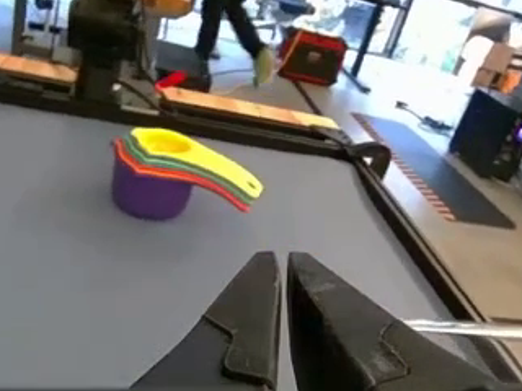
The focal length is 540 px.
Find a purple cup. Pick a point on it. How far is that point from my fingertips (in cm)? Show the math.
Where the fingertips would meet: at (295, 282), depth: about 10.9 cm
Purple cup: at (150, 196), depth: about 50.0 cm
Forward = object depth - fingertip depth = 50.0 - 10.9 = 39.1 cm
Right of the fingertips: about -9.7 cm
Down from the fingertips: about -1.4 cm
Total distance = sqrt(forward^2 + right^2 + down^2) = sqrt(39.1^2 + (-9.7)^2 + (-1.4)^2) = 40.3 cm
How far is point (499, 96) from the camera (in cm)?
350.6
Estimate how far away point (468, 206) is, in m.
2.978
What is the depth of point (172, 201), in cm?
50.9
